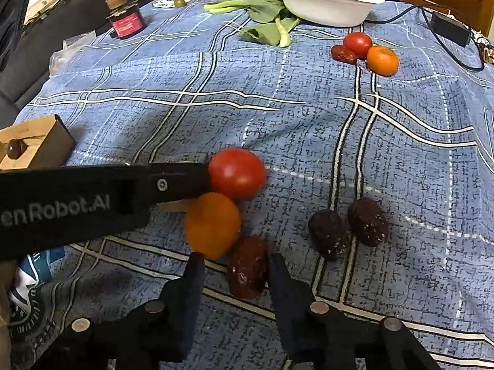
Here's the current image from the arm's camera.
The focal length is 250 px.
<question>In a list sorted by increasing x-coordinate, would an object exactly at the image centre come before or after the blue cloth @ (435, 141)?</question>
<answer>before</answer>
<question>Starting from the centre of the picture, which direction leads toward the blue cloth @ (435, 141), right or left?</question>
<answer>right</answer>
<question>To slide the orange @ (213, 222) horizontally in the image until it touches the red date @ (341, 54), which way does the orange @ (213, 222) move, right or left?</question>
<answer>right</answer>
<question>If the image is covered over from the bottom upward, is the orange @ (213, 222) hidden before the red date?</question>
<answer>yes</answer>
<question>Would pulling the red date toward the orange @ (213, 222) mean dragging it to the right in the image?</question>
<answer>no</answer>
